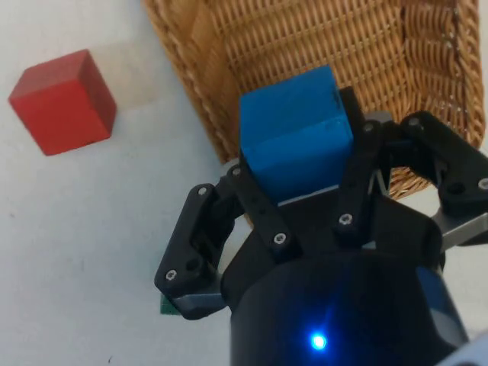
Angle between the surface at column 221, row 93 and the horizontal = 70°
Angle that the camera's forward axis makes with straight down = 38°
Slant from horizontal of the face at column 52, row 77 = 89°
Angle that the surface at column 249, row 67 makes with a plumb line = 88°
